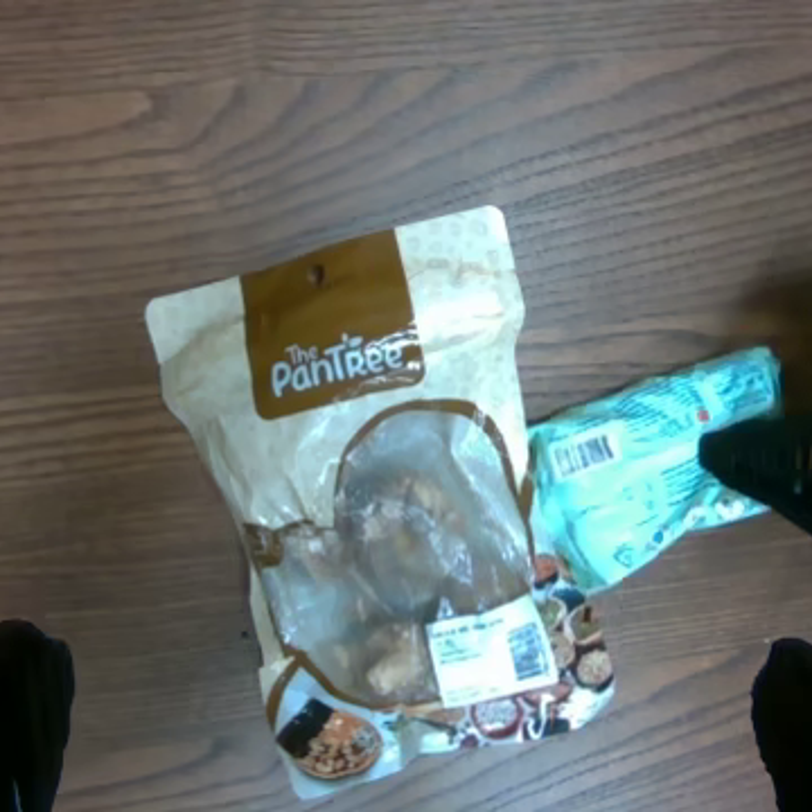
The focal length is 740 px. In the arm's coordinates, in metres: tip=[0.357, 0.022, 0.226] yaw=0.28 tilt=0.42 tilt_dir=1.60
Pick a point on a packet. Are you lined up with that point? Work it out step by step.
Packet: pixel (643, 461)
Where the gripper would land: (351, 465)
Offset right in the picture ~ 0.128 m
Offset up in the picture ~ 0.001 m
Picture right, in the arm's axes = (cos(yaw), sin(yaw)) = (cos(0.28), sin(0.28)) = (0.961, 0.276)
Picture up, in the arm's axes = (-sin(yaw), cos(yaw)) = (-0.276, 0.961)
Move = offset right * picture right + offset up * picture up = 0.128 * (0.961, 0.276) + 0.001 * (-0.276, 0.961) = (0.123, 0.036) m
Goal = tip + move = (0.357, 0.022) + (0.123, 0.036) = (0.480, 0.058) m
Distance to move = sqrt(0.123**2 + 0.036**2) = 0.128 m
Lined up (within 0.02 m)? 0.128 >= 0.02, so no
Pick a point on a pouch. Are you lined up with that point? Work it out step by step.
Pouch: pixel (386, 497)
Where the gripper would land: (351, 465)
Offset right in the picture ~ 0.015 m
Offset up in the picture ~ -0.013 m
Picture right, in the arm's axes = (cos(yaw), sin(yaw)) = (cos(0.28), sin(0.28)) = (0.961, 0.276)
Picture up, in the arm's axes = (-sin(yaw), cos(yaw)) = (-0.276, 0.961)
Move = offset right * picture right + offset up * picture up = 0.015 * (0.961, 0.276) + (-0.013) * (-0.276, 0.961) = (0.018, -0.008) m
Goal = tip + move = (0.357, 0.022) + (0.018, -0.008) = (0.375, 0.014) m
Distance to move = sqrt(0.018**2 + (-0.008)**2) = 0.01970 m
Lined up (within 0.02 m)? 0.01970 < 0.02, so yes
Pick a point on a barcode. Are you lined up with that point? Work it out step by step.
Barcode: pixel (585, 454)
Where the gripper would land: (351, 465)
Offset right in the picture ~ 0.102 m
Offset up in the picture ~ 0.004 m
Picture right, in the arm's axes = (cos(yaw), sin(yaw)) = (cos(0.28), sin(0.28)) = (0.961, 0.276)
Picture up, in the arm's axes = (-sin(yaw), cos(yaw)) = (-0.276, 0.961)
Move = offset right * picture right + offset up * picture up = 0.102 * (0.961, 0.276) + 0.004 * (-0.276, 0.961) = (0.097, 0.032) m
Goal = tip + move = (0.357, 0.022) + (0.097, 0.032) = (0.454, 0.054) m
Distance to move = sqrt(0.097**2 + 0.032**2) = 0.102 m
Lined up (within 0.02 m)? 0.102 >= 0.02, so no
